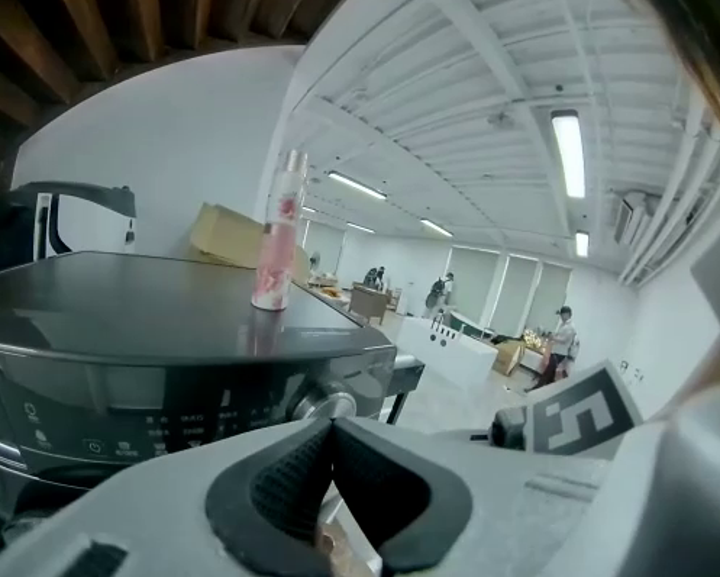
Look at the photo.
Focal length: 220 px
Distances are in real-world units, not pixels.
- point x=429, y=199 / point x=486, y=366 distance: 3.06 metres
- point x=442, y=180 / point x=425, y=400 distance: 3.12 metres
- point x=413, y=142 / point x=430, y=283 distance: 3.28 metres
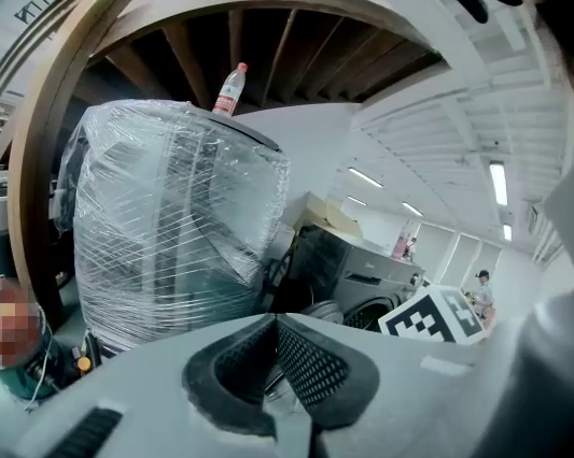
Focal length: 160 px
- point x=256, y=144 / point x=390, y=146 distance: 3.33 metres
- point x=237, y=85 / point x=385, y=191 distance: 5.59 metres
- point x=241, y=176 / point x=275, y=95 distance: 1.60 metres
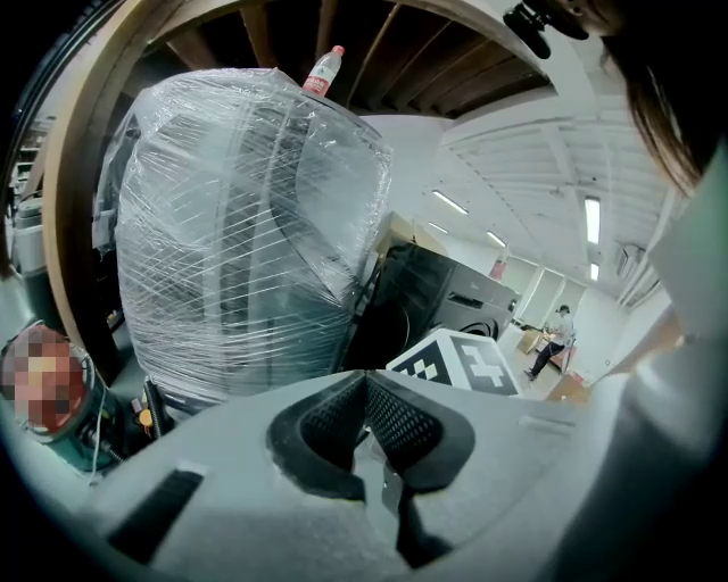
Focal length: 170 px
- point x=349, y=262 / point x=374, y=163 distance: 0.23 metres
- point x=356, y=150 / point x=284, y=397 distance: 0.40 metres
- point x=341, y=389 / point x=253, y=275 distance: 0.29 metres
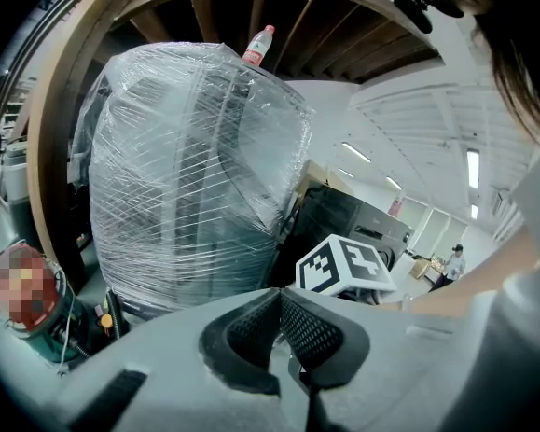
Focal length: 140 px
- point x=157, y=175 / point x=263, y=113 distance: 0.28 metres
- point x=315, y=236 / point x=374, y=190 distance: 6.19 metres
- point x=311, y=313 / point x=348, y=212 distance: 0.57 metres
